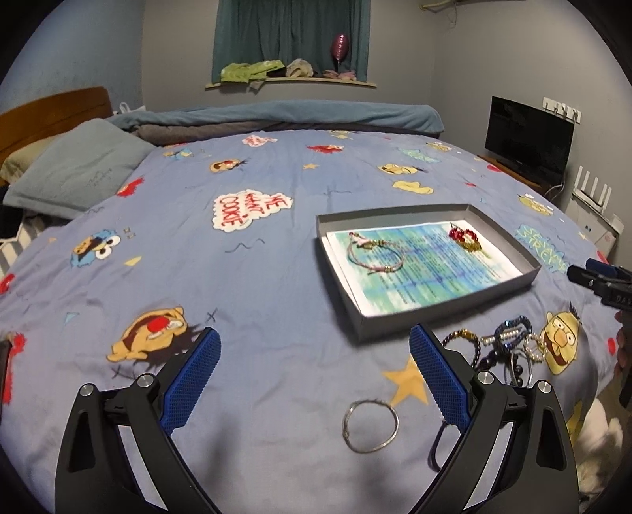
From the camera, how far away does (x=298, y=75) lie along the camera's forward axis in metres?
1.84

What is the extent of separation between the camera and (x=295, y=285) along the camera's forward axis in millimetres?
278

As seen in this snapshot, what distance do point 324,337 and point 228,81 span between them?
7.463 ft

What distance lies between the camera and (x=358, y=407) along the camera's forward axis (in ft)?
0.55

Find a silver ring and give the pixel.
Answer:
[370,426]

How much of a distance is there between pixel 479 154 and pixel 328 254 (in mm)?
2088

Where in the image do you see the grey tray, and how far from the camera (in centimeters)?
(446, 312), 21.7 centimeters

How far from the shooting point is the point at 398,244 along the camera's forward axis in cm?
33.7

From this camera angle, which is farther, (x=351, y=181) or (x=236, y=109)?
(x=236, y=109)

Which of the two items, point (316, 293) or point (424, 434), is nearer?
point (424, 434)

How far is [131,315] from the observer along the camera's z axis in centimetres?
22.5

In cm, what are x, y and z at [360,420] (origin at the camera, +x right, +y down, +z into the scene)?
(3.5, 12.5, 16.0)

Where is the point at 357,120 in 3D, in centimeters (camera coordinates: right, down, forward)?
(21.0, -71.6, 108.2)

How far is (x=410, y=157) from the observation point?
0.74 metres

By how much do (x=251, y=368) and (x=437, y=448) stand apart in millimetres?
174

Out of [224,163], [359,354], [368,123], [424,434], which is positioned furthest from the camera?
[368,123]

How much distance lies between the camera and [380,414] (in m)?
0.16

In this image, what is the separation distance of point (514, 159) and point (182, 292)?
6.249 ft

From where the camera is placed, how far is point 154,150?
32.90 inches
